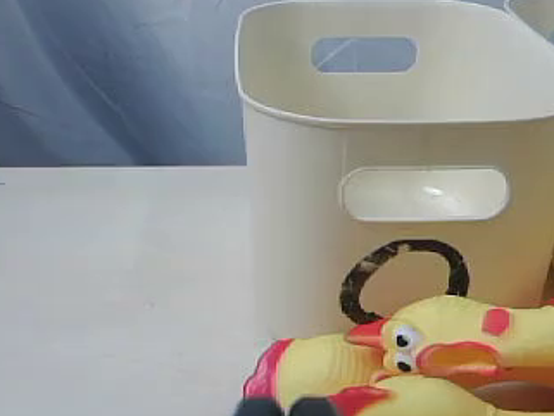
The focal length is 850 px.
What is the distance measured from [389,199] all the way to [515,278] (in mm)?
206

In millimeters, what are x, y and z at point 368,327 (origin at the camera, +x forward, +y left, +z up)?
(400, -43, -56)

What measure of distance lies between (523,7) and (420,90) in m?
0.103

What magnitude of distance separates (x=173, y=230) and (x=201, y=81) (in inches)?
11.81

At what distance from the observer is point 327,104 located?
2.063 ft

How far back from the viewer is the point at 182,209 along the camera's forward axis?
62.5cm

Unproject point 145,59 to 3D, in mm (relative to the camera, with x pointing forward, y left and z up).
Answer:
(863, 133, 150)

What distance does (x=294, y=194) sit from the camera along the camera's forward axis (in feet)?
1.336

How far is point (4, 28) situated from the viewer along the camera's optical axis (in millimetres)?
902

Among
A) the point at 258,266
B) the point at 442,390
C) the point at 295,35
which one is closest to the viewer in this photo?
the point at 442,390

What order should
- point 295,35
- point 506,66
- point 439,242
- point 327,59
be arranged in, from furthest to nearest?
1. point 327,59
2. point 295,35
3. point 506,66
4. point 439,242

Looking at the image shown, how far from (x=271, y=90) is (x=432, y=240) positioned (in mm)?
229

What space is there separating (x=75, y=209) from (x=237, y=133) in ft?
0.939

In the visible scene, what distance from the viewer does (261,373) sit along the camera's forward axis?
1.345 feet

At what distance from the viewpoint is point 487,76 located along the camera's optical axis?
0.569 meters

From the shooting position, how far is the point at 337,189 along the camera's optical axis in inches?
15.68

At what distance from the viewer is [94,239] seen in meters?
0.585

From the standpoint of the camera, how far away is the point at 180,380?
1.461 ft

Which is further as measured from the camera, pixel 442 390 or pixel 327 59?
pixel 327 59

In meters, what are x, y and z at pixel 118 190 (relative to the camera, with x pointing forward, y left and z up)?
(0.656, 0.122, 0.013)

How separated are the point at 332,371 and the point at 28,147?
0.668 meters

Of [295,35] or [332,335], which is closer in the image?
[332,335]

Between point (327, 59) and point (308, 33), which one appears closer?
point (308, 33)
